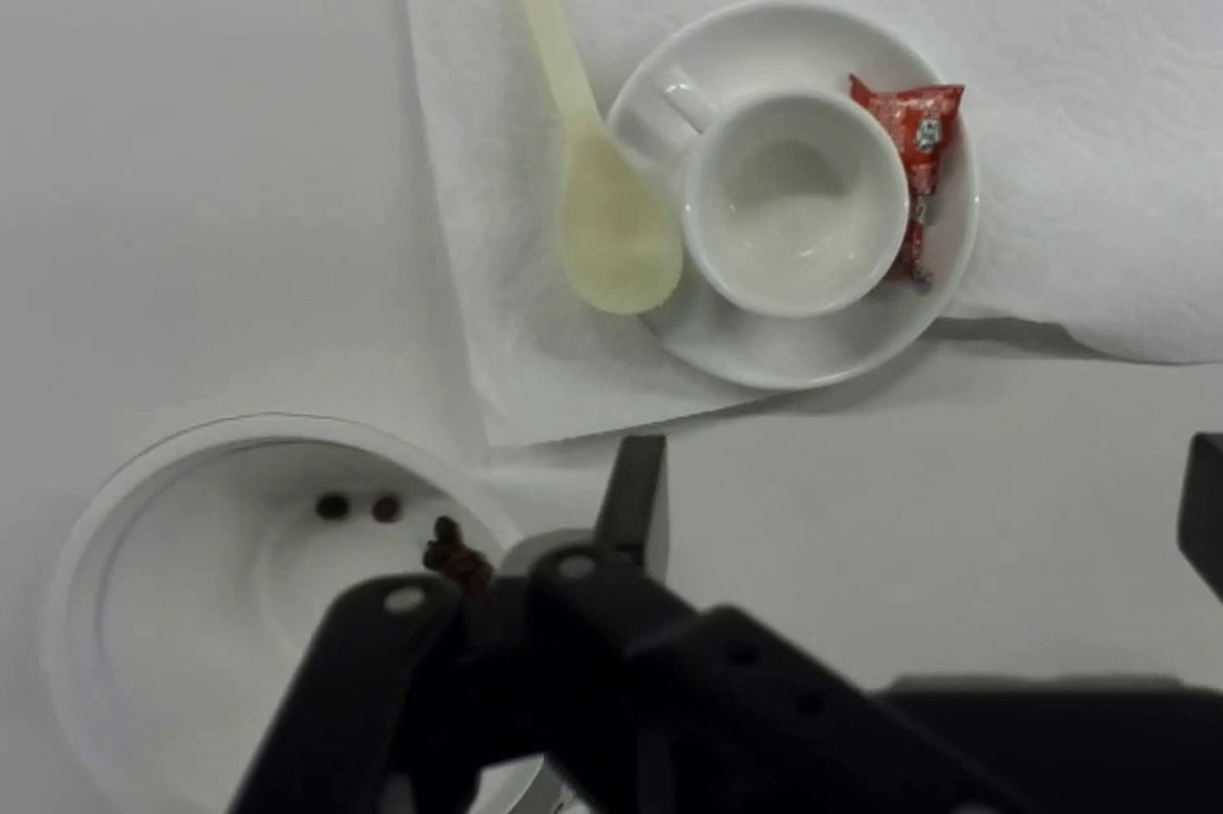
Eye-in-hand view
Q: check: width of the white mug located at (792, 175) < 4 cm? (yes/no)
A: no
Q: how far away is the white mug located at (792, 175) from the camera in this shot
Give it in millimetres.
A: Depth: 314 mm.
